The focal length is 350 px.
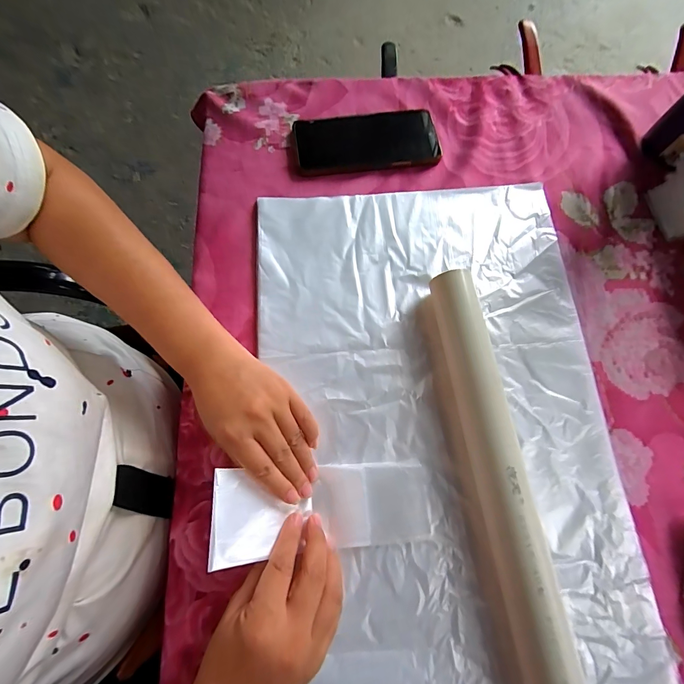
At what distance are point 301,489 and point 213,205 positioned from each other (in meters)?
0.31

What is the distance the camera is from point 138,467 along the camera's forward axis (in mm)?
294

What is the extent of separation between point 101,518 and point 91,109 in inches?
52.79

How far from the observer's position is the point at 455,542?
0.916 feet

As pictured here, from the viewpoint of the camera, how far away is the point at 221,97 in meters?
0.42

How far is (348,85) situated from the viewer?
1.394ft

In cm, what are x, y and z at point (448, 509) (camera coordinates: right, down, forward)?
(8.9, 13.9, 28.7)

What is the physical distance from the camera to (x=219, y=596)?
27.0 cm

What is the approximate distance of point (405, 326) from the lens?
330 mm

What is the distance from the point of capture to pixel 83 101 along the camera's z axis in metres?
1.09

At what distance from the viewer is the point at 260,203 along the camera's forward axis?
0.37 m

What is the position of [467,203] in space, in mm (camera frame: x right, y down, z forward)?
(133, -147, 367)

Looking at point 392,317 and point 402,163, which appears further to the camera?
point 402,163

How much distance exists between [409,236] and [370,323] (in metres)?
0.10

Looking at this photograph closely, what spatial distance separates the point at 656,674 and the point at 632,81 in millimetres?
604

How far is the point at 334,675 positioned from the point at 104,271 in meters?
0.34

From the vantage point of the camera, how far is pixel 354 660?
0.837 feet

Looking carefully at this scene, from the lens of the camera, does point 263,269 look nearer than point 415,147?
Yes

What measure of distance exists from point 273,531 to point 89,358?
233mm

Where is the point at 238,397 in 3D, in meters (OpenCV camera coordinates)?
(-0.076, 0.041, 0.254)

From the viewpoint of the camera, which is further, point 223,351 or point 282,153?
point 282,153
